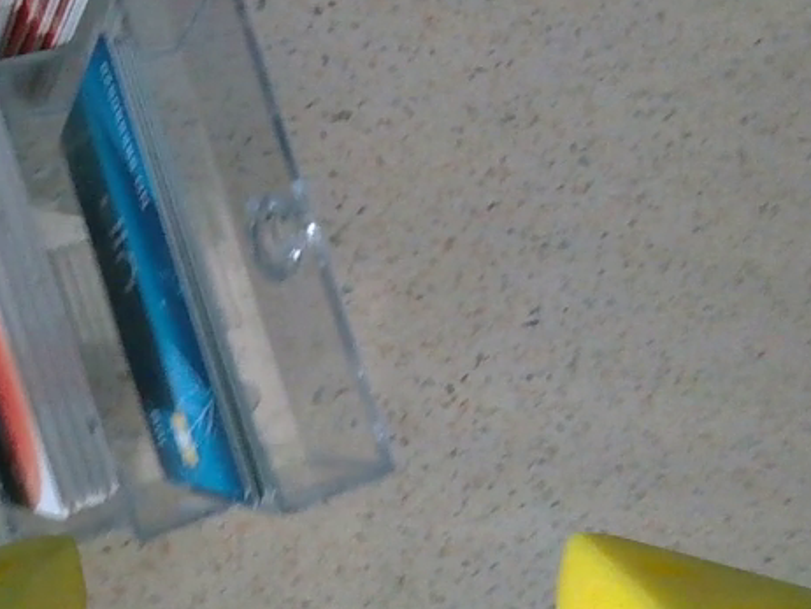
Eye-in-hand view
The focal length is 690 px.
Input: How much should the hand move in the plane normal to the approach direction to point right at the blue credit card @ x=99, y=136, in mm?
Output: left 44 millimetres and up 43 millimetres
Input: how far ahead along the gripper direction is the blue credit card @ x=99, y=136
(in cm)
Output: 7 centimetres
